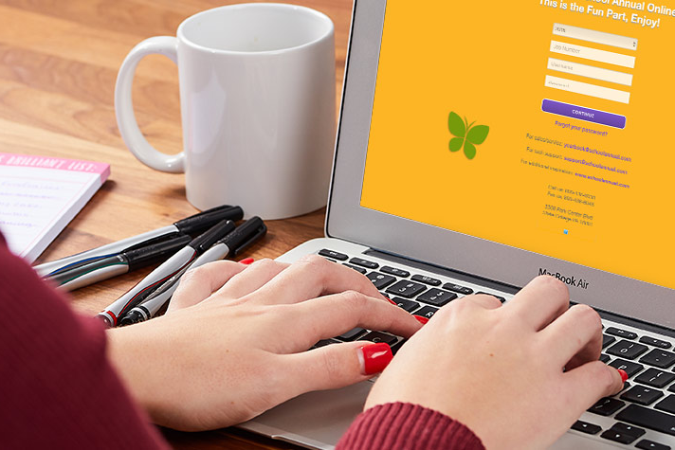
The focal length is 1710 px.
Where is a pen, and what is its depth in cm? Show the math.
Position in the image: (147, 237)
Endpoints: (37, 271), (240, 209)
Size in the image = √((240 - 37)² + (271 - 209)²) = 212 px
Actual size ≈ 10.5 cm
Depth = focal length × actual size / size in the image = 1710 × 10.5 / 212 = 84.7 cm
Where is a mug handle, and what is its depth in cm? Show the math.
Position in the image: (128, 106)
Endpoints: (138, 45), (147, 165)
Size in the image = √((147 - 138)² + (165 - 45)²) = 120 px
Actual size ≈ 6.3 cm
Depth = focal length × actual size / size in the image = 1710 × 6.3 / 120 = 89.8 cm
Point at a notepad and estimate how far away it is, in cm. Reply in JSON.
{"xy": [13, 193], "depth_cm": 87.8}
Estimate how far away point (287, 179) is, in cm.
86.8
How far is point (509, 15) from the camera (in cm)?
76.6
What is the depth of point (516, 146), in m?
0.772
